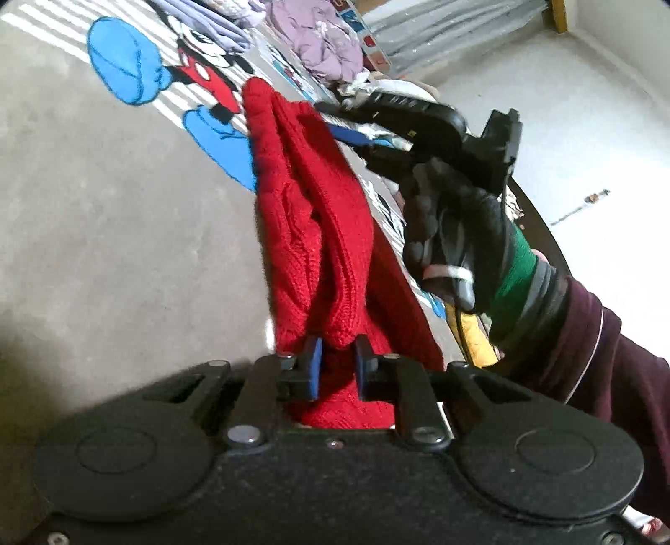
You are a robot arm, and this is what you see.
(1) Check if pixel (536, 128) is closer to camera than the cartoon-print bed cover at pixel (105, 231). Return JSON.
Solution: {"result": false}
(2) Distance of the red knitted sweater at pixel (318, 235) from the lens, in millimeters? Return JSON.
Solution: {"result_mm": 187}
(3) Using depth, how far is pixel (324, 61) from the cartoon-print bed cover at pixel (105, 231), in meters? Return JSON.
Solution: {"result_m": 1.387}
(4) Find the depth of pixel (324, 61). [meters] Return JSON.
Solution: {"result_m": 1.148}
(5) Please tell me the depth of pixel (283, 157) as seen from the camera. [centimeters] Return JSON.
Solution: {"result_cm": 22.9}
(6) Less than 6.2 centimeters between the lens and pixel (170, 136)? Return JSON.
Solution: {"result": false}
